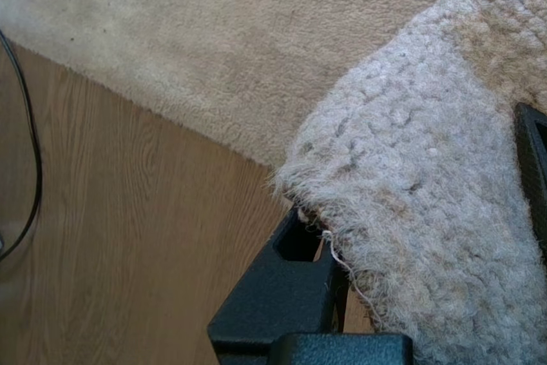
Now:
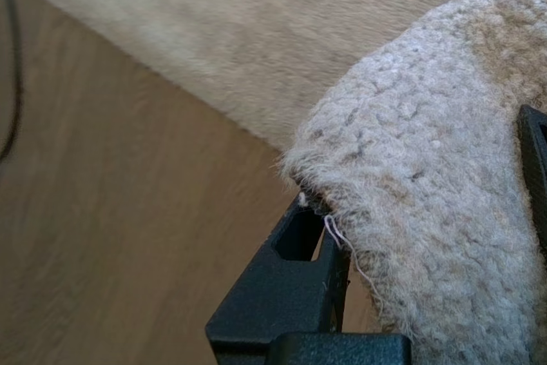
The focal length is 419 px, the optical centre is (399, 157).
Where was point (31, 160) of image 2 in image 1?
[59, 216]
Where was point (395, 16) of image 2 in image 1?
[381, 18]
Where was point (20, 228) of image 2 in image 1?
[58, 282]
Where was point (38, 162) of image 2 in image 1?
[65, 216]
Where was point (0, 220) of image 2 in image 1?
[41, 276]
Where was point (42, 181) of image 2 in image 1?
[71, 235]
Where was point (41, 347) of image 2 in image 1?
out of view
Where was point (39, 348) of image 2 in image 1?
out of view
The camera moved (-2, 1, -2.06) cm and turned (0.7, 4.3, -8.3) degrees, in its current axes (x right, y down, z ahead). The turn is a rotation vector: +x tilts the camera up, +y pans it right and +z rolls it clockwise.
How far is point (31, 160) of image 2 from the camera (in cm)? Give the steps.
Match in image 1: (59, 216)
Lens distortion: small
Corrected for the turn = (59, 216) rotated by (-0.7, -4.3, 8.3) degrees = (-3, 170)
Parallax in x = -3 - 31 = -34 px
Pixels from centre = -3 - 399 = -402 px
Depth = (focal length * move right - pixels from centre * move ahead) / parallax = (419 * (-2) - (-402) * (-2.06)) / (-34) = (-838 - 828.12) / (-34) = -1666.12 / (-34) = 49.0 cm
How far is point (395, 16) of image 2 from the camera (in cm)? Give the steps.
Match in image 1: (381, 18)
Lens distortion: small
Corrected for the turn = (381, 18) rotated by (-0.7, -4.3, 8.3) degrees = (370, 20)
Parallax in x = 370 - 395 = -25 px
Pixels from centre = 370 - 399 = -29 px
Depth = (focal length * move right - pixels from centre * move ahead) / parallax = (419 * (-2) - (-29) * (-2.06)) / (-25) = (-838 - 59.74) / (-25) = -897.74 / (-25) = 35.9 cm
